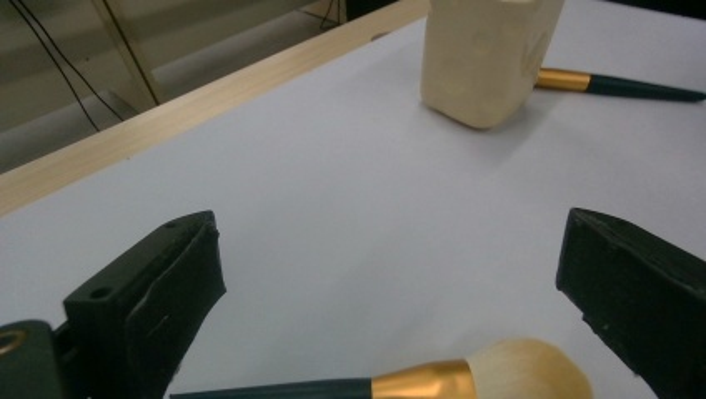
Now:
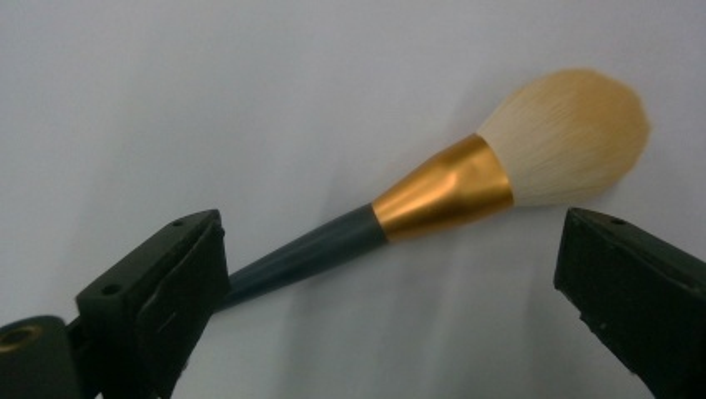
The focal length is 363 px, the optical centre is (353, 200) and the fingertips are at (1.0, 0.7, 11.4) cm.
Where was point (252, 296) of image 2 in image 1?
out of view
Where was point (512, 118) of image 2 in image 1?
[491, 357]
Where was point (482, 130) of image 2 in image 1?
[469, 358]
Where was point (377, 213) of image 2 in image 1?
[372, 387]
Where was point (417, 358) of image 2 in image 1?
out of view
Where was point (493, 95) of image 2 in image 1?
[488, 339]
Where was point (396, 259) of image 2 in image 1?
out of view
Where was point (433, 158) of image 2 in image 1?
[428, 364]
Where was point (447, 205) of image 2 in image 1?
out of view
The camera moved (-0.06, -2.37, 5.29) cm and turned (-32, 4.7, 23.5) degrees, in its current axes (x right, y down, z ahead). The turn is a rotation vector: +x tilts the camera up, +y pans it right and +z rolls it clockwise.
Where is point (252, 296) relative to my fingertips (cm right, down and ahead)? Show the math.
Match in image 1: out of view, so can't triangulate
Depth by eye ≈ 14.2 cm
Right of the camera = (x - centre x) × depth / focal length = (252 - 353) × 14.2 / 363 = -4.0 cm
Down from the camera = (y - centre y) × depth / focal length = (296 - 200) × 14.2 / 363 = 3.8 cm
From the fingertips = (right, down, depth) - fingertips = (-4.0, 3.8, 14.2) - (1.0, 0.7, 11.4) = (-5.0, 3.1, 2.8) cm
Between the fingers? no
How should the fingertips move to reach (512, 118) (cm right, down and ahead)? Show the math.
Match in image 1: (491, 357)
Lens distortion: small
Corrected for the turn = (491, 357) rotated by (32, -4.7, -23.5) degrees = (461, 92)
Parallax in x = 461 - 512 = -51 px
Pixels from centre = 461 - 353 = 108 px
Depth = (focal length × move right - pixels from centre × move ahead) / parallax = (363 × (-0.06) - 108 × 5.29) / (-51) = (-21.78 - 571.32) / (-51) = -593.1 / (-51) = 11.6 cm
Right of the camera = (x - centre x) × depth / focal length = (512 - 353) × 11.6 / 363 = 5.1 cm
Down from the camera = (y - centre y) × depth / focal length = (118 - 200) × 11.6 / 363 = -2.6 cm
From the fingertips = (right, down, depth) - fingertips = (5.1, -2.6, 11.6) - (1.0, 0.7, 11.4) = (4.1, -3.3, 0.2) cm
Between the fingers? no
